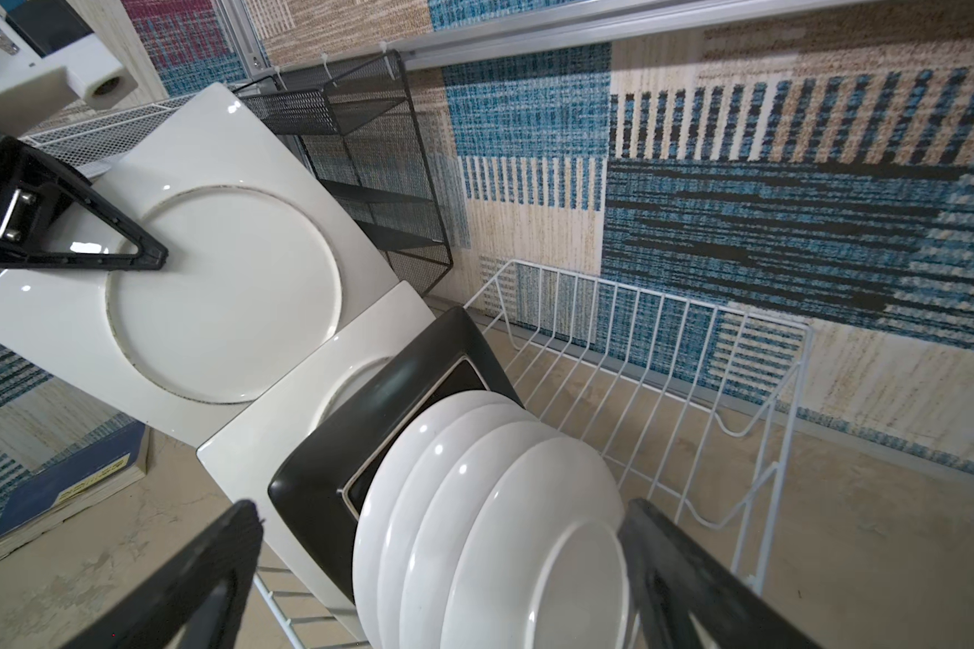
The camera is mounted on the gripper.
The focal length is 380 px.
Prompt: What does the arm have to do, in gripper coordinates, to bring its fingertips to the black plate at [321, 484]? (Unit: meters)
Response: Left: 0.076 m; down: 0.114 m; forward: 0.108 m.

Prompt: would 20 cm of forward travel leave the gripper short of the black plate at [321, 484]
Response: No.

